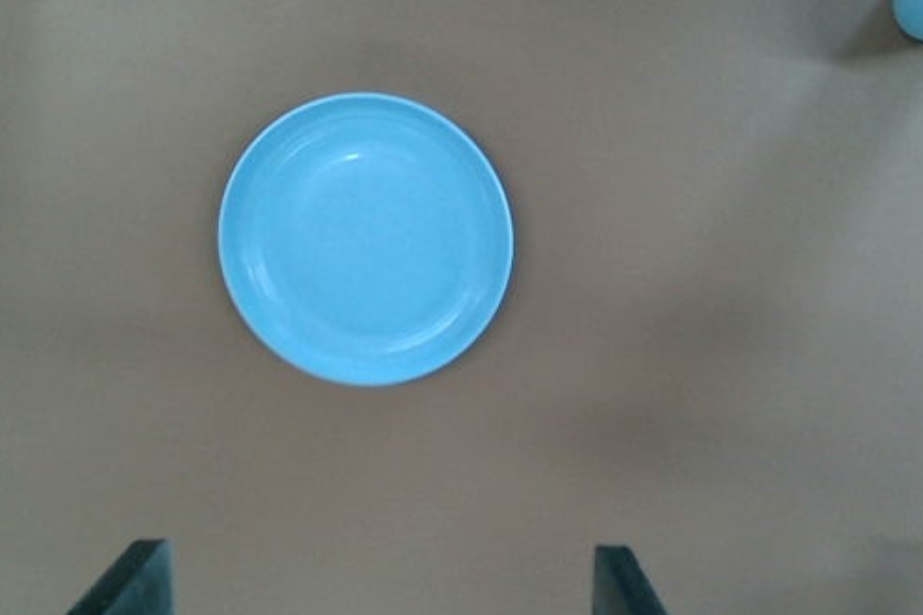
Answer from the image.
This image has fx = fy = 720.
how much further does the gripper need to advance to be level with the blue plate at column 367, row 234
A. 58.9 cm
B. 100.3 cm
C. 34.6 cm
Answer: C. 34.6 cm
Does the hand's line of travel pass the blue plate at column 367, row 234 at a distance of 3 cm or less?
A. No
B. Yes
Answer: A. No
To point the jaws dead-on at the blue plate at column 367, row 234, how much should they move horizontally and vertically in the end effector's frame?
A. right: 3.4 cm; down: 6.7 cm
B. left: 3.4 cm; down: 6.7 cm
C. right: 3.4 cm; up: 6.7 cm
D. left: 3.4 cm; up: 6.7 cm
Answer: D. left: 3.4 cm; up: 6.7 cm
